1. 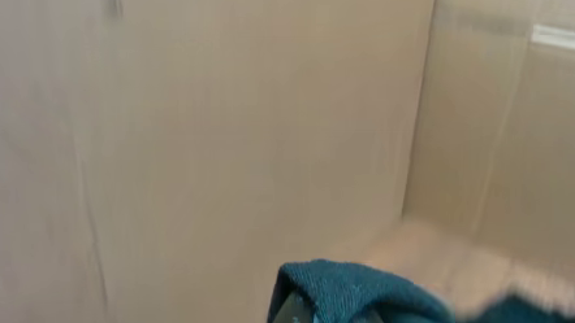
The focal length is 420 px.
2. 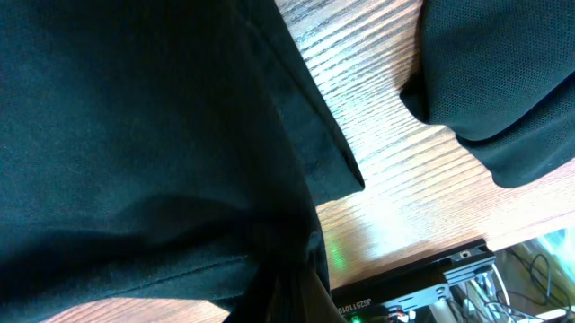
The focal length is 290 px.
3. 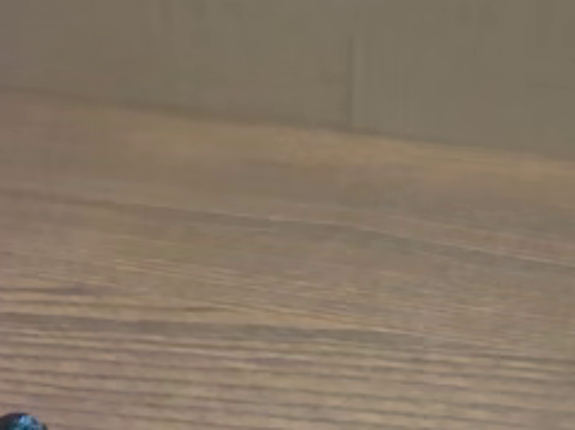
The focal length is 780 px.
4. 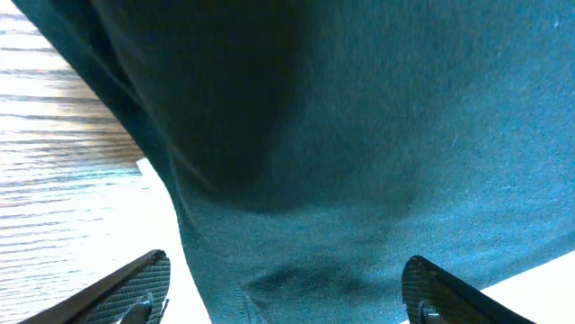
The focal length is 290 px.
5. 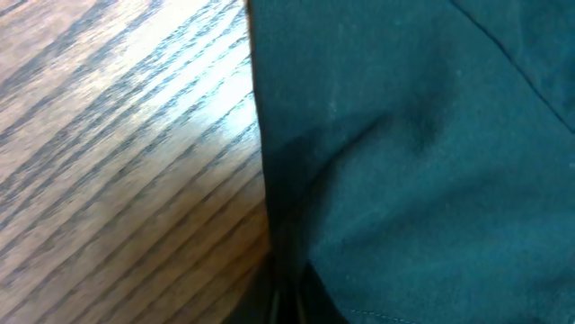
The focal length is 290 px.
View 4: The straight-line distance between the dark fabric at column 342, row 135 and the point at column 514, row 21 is 3.0 in.
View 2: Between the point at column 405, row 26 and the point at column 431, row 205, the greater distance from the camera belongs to the point at column 431, row 205.
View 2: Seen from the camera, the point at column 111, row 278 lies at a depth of 6.7 in.
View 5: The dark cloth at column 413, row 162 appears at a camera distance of 4.2 in.
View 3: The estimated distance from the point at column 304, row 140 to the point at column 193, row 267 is 7.7 in.
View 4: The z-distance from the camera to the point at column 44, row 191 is 4.0 in.
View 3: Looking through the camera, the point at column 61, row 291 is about 17.5 in away.
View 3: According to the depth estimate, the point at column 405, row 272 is 18.2 in from the camera.
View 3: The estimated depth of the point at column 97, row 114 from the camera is 26.0 in.
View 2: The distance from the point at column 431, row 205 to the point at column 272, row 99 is 6.5 in.
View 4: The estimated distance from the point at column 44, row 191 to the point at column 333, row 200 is 4.2 in.
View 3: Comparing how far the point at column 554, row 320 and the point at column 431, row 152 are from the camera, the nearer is the point at column 554, row 320.
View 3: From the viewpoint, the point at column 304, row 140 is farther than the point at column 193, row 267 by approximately 6.3 in.
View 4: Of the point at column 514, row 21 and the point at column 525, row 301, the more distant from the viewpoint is the point at column 525, row 301.
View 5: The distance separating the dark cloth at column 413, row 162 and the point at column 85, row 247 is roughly 4.6 in.
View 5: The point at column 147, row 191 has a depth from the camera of 3.8 in.
